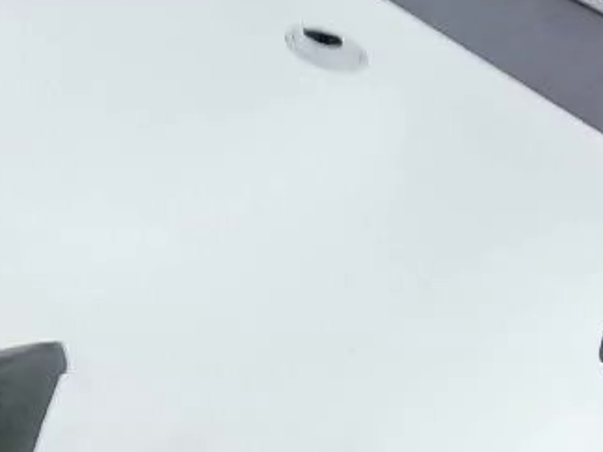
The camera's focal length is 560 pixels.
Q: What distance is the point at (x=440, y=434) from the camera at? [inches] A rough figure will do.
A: ~8 in
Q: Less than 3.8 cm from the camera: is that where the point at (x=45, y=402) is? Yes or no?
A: no
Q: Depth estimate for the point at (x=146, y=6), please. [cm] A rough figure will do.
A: ~38 cm
